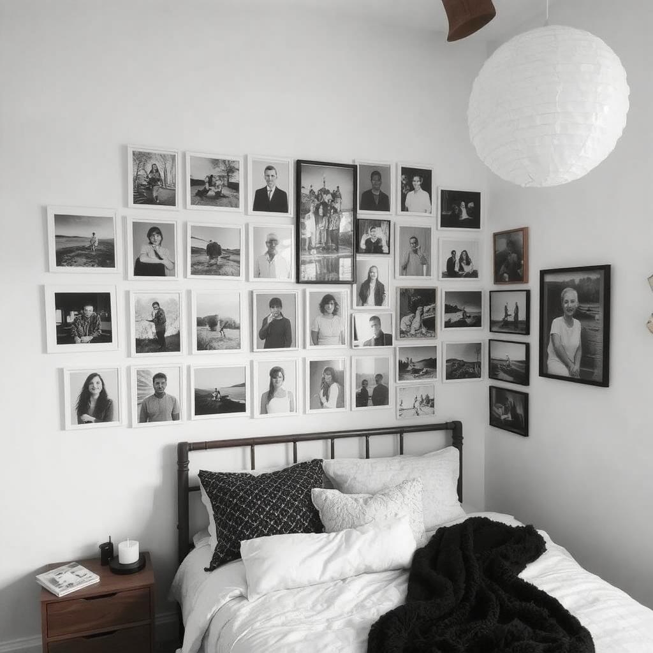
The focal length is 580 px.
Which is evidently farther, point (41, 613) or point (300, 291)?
point (300, 291)

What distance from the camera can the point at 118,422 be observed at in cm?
259

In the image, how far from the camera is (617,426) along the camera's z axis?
2.48 m

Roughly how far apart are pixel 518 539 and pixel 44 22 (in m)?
2.92

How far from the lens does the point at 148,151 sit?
2.58 m

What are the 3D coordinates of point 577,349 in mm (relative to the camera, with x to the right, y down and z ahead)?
(1152, 107, 2641)

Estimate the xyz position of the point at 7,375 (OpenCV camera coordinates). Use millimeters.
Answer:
(-1340, 205, 2420)

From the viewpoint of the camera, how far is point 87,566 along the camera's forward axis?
8.14 feet

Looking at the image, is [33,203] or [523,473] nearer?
[33,203]

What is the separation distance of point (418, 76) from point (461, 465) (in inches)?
83.7

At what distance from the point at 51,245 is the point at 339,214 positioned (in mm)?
1336

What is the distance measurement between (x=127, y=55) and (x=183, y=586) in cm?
232

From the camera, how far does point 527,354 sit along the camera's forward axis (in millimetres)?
2969

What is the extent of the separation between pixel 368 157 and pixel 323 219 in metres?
0.42

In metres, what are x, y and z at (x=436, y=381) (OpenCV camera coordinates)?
(0.61, 0.30, 3.17)

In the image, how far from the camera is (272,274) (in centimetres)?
280

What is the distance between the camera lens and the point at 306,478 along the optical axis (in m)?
2.57

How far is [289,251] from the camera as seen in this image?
283cm

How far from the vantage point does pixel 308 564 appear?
2.14m

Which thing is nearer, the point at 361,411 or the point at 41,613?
the point at 41,613

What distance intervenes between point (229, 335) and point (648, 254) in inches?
72.4
